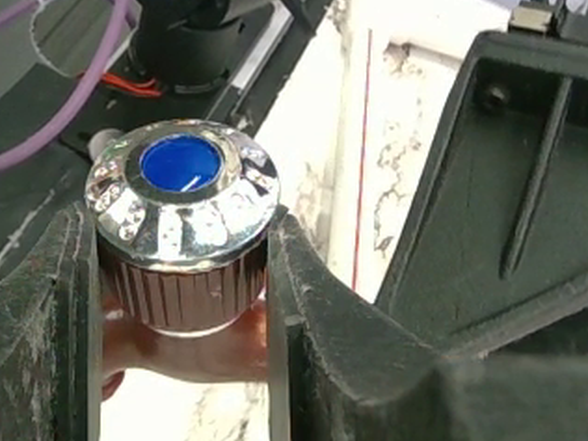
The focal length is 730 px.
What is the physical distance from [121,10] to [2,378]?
1.013 ft

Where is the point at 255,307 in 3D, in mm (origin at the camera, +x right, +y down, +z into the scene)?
(-8, 18, 157)

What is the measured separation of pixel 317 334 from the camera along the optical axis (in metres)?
0.088

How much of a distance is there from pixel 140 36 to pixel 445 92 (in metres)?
0.236

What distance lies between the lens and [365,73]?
20.52 inches

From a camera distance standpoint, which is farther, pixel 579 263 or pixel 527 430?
pixel 579 263

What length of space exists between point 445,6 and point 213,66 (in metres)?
0.257

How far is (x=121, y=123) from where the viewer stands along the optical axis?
1.436 feet

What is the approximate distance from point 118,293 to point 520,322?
0.268ft

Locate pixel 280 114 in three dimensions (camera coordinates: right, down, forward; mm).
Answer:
(-10, -72, 491)

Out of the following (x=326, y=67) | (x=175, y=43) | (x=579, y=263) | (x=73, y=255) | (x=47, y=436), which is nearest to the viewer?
(x=47, y=436)

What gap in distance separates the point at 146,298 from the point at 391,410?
10.1 cm

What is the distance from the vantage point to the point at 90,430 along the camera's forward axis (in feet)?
0.375

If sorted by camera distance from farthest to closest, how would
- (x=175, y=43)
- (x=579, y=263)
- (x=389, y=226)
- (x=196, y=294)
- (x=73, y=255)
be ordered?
(x=389, y=226) > (x=175, y=43) > (x=579, y=263) > (x=196, y=294) > (x=73, y=255)

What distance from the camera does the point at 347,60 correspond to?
0.532 m

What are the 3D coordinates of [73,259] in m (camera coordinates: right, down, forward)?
(-0.035, 0.006, 0.113)

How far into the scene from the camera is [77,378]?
104 millimetres

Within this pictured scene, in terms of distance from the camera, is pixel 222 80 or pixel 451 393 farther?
pixel 222 80

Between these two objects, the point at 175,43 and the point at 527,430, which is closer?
the point at 527,430

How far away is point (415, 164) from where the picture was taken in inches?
19.71

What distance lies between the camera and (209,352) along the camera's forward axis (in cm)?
15.7

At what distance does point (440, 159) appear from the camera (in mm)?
173

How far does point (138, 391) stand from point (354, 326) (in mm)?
293
